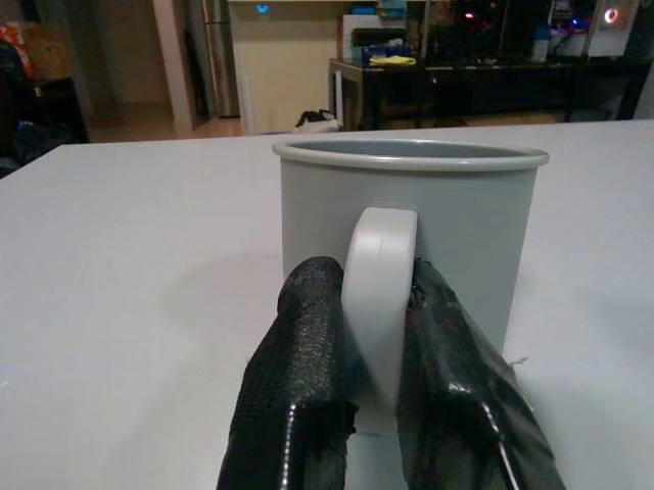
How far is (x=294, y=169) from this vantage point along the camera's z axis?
0.383ft

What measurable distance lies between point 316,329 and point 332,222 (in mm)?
48

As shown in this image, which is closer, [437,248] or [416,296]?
[416,296]

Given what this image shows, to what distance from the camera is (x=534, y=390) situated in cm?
14.5

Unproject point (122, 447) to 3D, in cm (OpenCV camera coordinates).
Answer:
(-6.4, 6.3, 12.9)

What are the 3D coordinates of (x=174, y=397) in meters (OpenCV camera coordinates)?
(-0.054, 0.053, 0.146)

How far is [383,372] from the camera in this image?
0.246 feet

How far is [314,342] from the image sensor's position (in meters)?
0.064

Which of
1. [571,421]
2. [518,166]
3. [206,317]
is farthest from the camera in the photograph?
[206,317]

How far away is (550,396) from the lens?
0.143 m

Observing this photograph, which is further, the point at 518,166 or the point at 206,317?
the point at 206,317

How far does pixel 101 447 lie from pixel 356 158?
0.387 feet

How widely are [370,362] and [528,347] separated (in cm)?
11.4

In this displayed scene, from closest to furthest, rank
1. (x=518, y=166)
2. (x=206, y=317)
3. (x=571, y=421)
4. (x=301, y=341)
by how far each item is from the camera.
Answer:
(x=301, y=341)
(x=518, y=166)
(x=571, y=421)
(x=206, y=317)

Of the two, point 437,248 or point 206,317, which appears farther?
point 206,317

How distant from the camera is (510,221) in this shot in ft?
0.370

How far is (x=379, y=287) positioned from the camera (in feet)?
0.242

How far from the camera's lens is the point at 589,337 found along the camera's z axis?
169 millimetres

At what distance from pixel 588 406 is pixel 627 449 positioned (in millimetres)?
16

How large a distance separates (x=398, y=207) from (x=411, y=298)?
0.103 ft

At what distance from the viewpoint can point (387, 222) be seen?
90 mm

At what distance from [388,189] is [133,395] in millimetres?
117

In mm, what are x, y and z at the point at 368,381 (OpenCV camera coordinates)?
(7, 25, 76)
